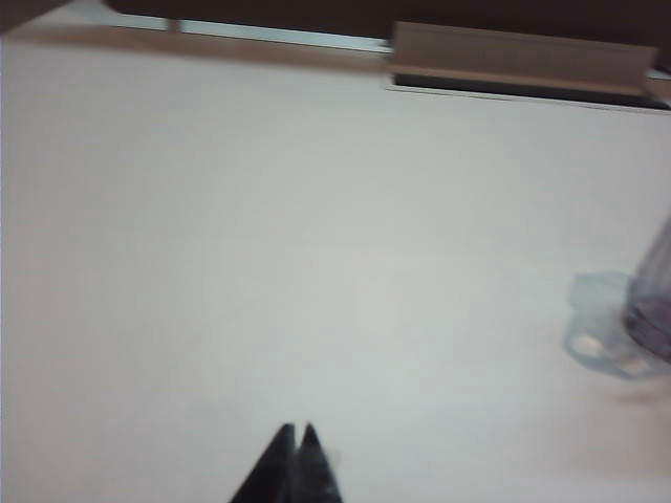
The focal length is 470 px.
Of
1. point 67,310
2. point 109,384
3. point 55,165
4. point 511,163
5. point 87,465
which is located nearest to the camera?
point 87,465

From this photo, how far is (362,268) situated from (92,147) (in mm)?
267

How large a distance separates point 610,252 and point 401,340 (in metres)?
0.20

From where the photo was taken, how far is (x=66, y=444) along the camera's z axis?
0.686ft

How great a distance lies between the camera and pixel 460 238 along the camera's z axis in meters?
0.36

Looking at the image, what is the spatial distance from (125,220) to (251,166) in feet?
0.39

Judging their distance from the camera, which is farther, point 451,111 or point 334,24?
point 334,24

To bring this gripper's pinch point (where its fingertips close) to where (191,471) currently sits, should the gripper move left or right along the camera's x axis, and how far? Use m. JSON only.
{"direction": "left", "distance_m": 0.056}

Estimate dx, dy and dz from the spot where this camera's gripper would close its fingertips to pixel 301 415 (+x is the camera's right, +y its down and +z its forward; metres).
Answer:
(-0.012, 0.041, 0.136)

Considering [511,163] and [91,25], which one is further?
[91,25]

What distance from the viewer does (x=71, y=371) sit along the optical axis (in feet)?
0.78

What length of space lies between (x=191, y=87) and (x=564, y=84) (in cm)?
50.4

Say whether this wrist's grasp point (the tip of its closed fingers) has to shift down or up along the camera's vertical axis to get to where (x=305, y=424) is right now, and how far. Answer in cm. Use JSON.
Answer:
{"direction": "down", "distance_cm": 4.4}

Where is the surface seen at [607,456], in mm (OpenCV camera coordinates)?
(126, 98, 229)

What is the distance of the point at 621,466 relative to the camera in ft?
0.74

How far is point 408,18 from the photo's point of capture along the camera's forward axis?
0.67m

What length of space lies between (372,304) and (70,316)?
172 millimetres

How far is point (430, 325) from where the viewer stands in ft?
0.94

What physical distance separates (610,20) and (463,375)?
2.126 ft

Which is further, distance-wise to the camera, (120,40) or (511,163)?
(120,40)

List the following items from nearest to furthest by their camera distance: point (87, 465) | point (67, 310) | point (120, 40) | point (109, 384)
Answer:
point (87, 465), point (109, 384), point (67, 310), point (120, 40)

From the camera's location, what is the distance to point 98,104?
48.0cm

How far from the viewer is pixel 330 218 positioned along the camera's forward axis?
365 mm

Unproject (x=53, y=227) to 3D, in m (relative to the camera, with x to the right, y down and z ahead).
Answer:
(-0.197, -0.017, 0.324)

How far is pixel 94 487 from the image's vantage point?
19.6 cm

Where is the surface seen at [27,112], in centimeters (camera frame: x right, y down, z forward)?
(-30.0, -13.3, 45.3)

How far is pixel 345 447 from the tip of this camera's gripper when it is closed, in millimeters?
135
